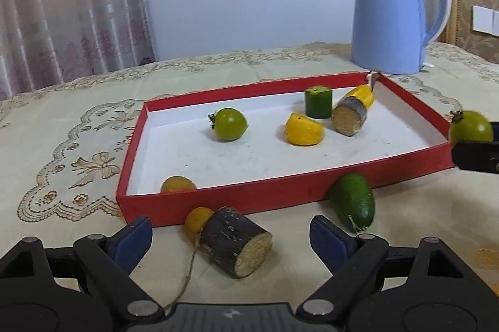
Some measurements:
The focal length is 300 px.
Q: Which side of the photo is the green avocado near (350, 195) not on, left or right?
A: Left
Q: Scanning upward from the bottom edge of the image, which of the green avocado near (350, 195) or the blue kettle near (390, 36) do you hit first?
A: The green avocado
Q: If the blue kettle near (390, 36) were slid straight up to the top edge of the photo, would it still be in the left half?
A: No
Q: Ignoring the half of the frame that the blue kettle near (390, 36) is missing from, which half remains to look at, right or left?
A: Right
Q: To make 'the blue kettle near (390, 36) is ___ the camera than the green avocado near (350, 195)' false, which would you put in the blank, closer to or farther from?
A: Closer to
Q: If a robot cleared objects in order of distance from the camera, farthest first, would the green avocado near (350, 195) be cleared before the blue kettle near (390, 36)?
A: No
